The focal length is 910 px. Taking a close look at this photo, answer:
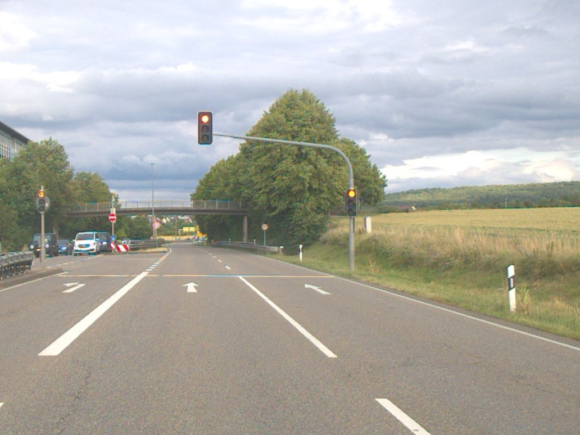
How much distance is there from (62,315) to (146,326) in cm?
277

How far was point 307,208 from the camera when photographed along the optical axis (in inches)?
2966

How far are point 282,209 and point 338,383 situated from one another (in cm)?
6789

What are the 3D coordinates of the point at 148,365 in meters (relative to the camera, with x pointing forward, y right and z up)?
(10.48, -1.65, -1.64)

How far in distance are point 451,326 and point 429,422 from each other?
27.3 feet

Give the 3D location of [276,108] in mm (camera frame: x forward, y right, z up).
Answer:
(79559, -1229, 9049)

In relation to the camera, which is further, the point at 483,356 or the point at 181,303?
the point at 181,303

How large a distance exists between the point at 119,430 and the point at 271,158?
69.9 m

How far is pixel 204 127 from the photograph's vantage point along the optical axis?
38.7 meters

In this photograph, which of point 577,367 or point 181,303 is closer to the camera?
point 577,367

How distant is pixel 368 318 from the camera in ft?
55.9

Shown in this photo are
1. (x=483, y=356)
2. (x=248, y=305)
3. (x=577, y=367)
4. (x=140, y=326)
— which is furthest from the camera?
(x=248, y=305)

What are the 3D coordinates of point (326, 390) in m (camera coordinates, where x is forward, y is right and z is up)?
(9.03, 0.36, -1.64)

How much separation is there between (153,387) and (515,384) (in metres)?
3.76

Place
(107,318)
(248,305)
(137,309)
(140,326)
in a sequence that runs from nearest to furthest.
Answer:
(140,326) → (107,318) → (137,309) → (248,305)

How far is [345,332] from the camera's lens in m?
14.5

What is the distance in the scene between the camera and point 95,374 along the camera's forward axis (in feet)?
31.9

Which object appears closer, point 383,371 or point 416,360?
point 383,371

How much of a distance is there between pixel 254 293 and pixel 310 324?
795cm

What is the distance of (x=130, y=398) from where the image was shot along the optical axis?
836cm

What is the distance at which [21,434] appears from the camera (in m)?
6.79

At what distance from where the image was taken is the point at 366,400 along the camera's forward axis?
855 centimetres

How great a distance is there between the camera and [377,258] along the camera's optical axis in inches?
1927
